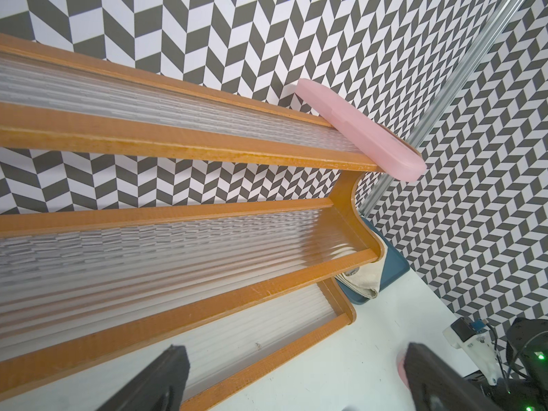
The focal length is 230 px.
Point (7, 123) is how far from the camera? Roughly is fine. 10 cm.
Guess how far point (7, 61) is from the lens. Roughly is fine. 13 cm.
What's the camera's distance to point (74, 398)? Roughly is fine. 24 cm.
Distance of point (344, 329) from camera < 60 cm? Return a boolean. True
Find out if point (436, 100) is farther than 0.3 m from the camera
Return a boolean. True
